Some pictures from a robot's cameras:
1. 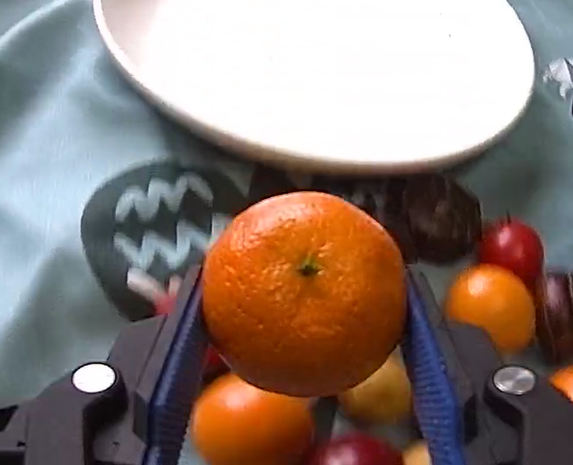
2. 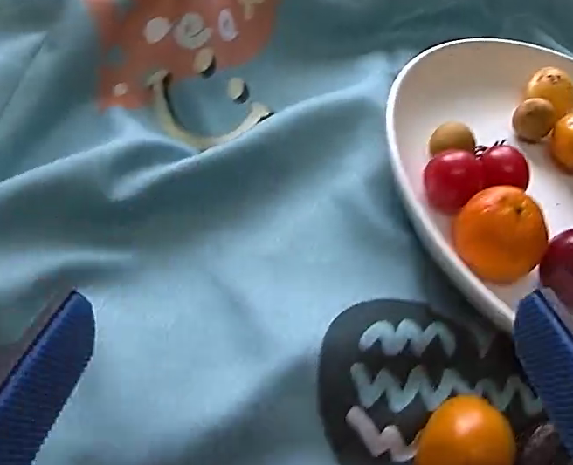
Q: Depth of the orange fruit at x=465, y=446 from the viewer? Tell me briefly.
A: Roughly 173 millimetres.
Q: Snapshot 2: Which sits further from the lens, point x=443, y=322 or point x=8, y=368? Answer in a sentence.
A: Point x=443, y=322 is the farther one.
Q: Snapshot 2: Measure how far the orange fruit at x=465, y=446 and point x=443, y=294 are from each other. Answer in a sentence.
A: I get 79 millimetres.
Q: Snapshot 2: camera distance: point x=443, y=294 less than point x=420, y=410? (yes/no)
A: No.
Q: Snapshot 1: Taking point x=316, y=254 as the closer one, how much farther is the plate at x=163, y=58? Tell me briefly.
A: Around 157 millimetres deeper.
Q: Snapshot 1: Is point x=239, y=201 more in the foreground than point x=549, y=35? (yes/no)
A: Yes.
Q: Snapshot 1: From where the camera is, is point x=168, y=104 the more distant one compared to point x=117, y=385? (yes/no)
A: Yes.
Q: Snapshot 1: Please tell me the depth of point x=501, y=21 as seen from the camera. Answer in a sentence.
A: Point x=501, y=21 sits about 301 millimetres away.
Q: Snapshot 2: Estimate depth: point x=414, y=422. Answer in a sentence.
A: The camera is 200 millimetres from point x=414, y=422.
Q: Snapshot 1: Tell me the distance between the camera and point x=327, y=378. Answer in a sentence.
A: The depth is 103 millimetres.
